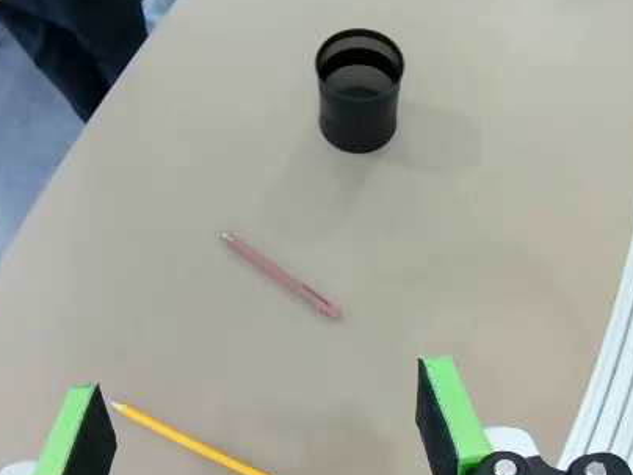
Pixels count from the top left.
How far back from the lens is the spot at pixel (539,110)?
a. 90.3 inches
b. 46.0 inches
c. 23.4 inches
c. 23.4 inches
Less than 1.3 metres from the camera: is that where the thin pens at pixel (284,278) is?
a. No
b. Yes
b. Yes
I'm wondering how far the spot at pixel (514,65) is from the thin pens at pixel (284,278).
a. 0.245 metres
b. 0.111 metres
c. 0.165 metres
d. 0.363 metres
d. 0.363 metres
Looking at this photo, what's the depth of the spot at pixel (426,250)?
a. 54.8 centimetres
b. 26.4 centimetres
a. 54.8 centimetres
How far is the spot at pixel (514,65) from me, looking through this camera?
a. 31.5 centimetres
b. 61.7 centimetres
b. 61.7 centimetres
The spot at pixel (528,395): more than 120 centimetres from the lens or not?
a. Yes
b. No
b. No
